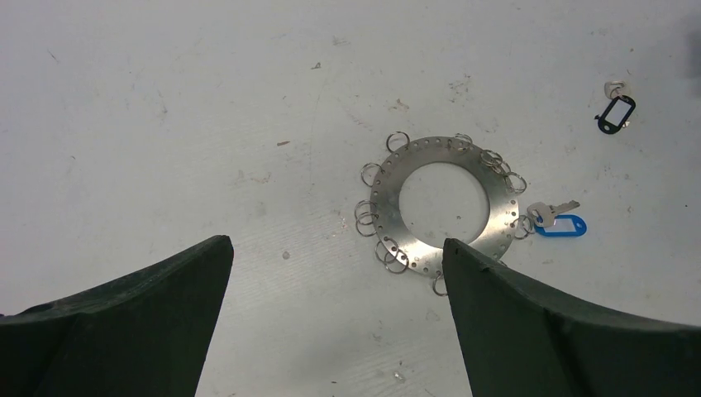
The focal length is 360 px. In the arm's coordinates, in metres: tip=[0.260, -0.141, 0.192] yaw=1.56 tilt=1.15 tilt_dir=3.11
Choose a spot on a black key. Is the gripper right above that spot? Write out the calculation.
Black key: at (617, 112)
Where the gripper would land: (334, 273)
Gap right in the picture ≈ 0.293 m
Gap up in the picture ≈ 0.170 m
Picture right, in the arm's axes = (cos(yaw), sin(yaw)) = (cos(1.56), sin(1.56)) = (0.011, 1.000)
Picture up, in the arm's axes = (-sin(yaw), cos(yaw)) = (-1.000, 0.011)
Move = gap right * picture right + gap up * picture up = 0.293 * (0.011, 1.000) + 0.170 * (-1.000, 0.011) = (-0.167, 0.295) m
Target = tip + move = (0.260, -0.141) + (-0.167, 0.295) = (0.093, 0.154) m
Distance to move = sqrt((-0.167)^2 + 0.295^2) = 0.339 m
Lined up (within 0.02 m)? 0.339 >= 0.02, so no
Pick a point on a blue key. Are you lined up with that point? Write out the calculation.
Blue key: at (562, 224)
Where the gripper would land: (334, 273)
Gap right in the picture ≈ 0.217 m
Gap up in the picture ≈ 0.049 m
Picture right, in the arm's axes = (cos(yaw), sin(yaw)) = (cos(1.56), sin(1.56)) = (0.011, 1.000)
Picture up, in the arm's axes = (-sin(yaw), cos(yaw)) = (-1.000, 0.011)
Move = gap right * picture right + gap up * picture up = 0.217 * (0.011, 1.000) + 0.049 * (-1.000, 0.011) = (-0.047, 0.218) m
Target = tip + move = (0.260, -0.141) + (-0.047, 0.218) = (0.213, 0.077) m
Distance to move = sqrt((-0.047)^2 + 0.218^2) = 0.223 m
Lined up (within 0.02 m)? 0.223 >= 0.02, so no
